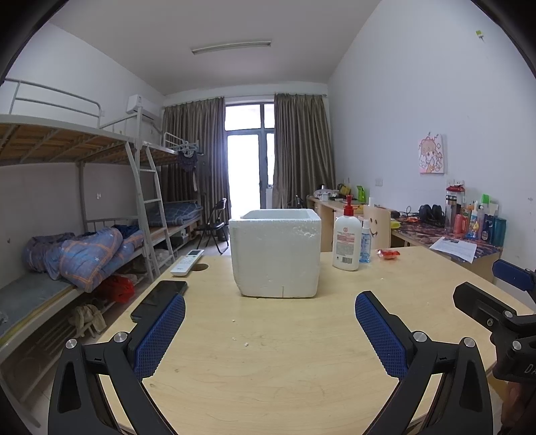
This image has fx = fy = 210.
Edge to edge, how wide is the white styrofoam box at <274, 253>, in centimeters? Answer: 16.9 cm.
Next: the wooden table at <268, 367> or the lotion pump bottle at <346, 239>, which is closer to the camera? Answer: The wooden table.
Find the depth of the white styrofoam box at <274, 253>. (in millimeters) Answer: 380 mm.
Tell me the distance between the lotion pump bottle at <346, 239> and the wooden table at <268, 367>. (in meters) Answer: 0.371 m.
